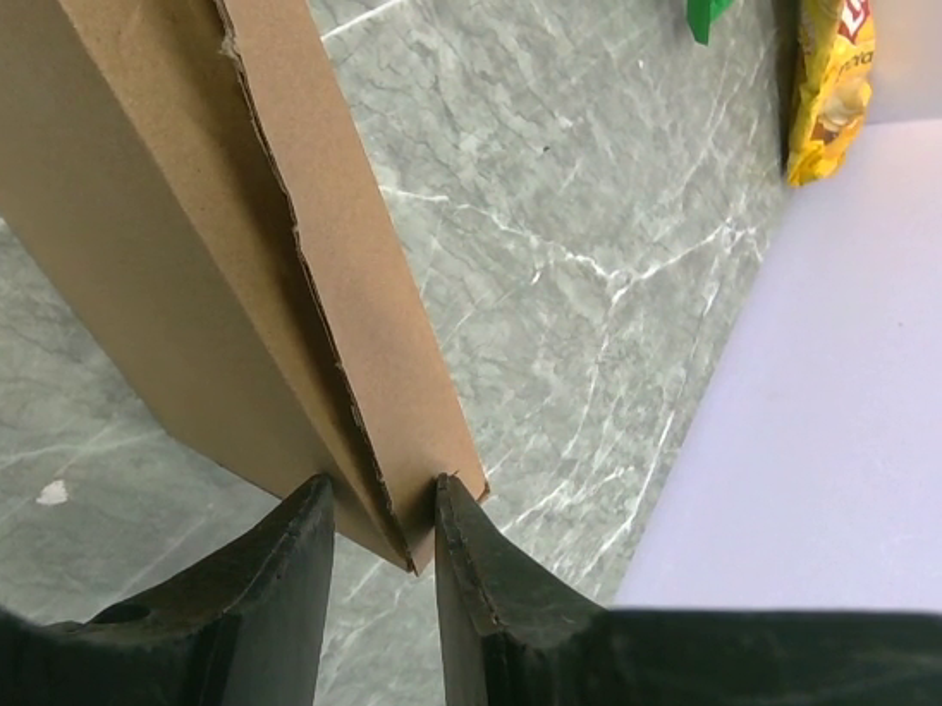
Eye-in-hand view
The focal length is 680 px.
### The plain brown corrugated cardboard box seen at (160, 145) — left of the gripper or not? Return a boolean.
true

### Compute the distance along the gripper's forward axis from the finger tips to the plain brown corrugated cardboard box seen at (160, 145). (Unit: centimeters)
1.4cm

